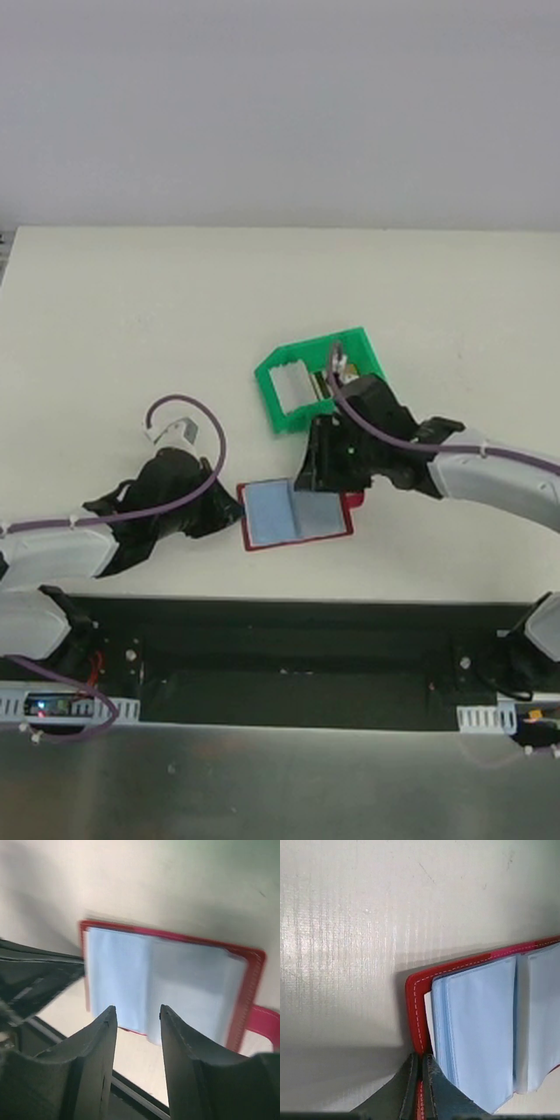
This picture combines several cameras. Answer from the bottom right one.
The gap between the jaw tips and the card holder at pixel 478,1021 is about 3.7 cm.
